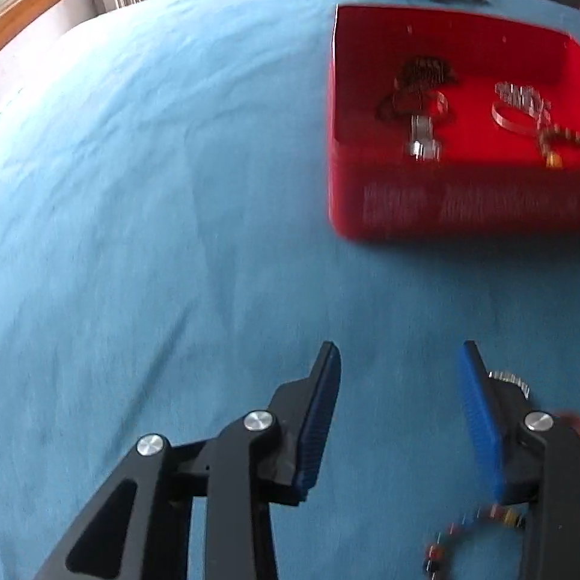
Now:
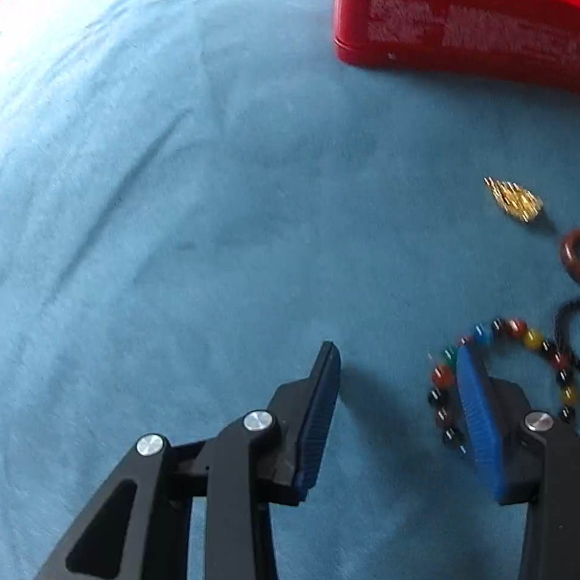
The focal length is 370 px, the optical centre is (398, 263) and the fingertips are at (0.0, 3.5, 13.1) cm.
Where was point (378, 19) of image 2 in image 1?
[373, 206]
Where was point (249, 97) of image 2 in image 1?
[252, 289]
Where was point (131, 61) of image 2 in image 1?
[128, 217]
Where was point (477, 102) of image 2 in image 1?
[471, 282]
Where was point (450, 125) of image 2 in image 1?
[445, 317]
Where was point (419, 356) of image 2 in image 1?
[416, 541]
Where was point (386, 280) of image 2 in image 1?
[389, 483]
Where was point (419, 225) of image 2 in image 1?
[418, 429]
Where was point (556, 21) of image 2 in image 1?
[555, 184]
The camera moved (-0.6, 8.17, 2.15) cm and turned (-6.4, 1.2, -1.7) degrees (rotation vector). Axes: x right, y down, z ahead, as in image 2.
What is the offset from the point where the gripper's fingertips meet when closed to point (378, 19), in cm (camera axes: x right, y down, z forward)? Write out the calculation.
In image 1: (373, 206)
Lens distortion: too large to triangulate
Depth ~ 17.3 cm
Right of the camera ~ -1.1 cm
Down from the camera ~ -13.6 cm
Offset = (right, down, depth) - fingertips = (-1.1, -13.6, 17.3) - (0.0, 3.5, 13.1) = (-1.1, -17.1, 4.2) cm
Between the fingers? no
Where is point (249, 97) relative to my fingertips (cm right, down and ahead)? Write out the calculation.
In image 1: (252, 289)
Lens distortion: too large to triangulate
Depth ~ 17.7 cm
Right of the camera ~ -8.2 cm
Down from the camera ~ -9.2 cm
Offset = (right, down, depth) - fingertips = (-8.2, -9.2, 17.7) - (0.0, 3.5, 13.1) = (-8.2, -12.7, 4.6) cm
Between the fingers? no
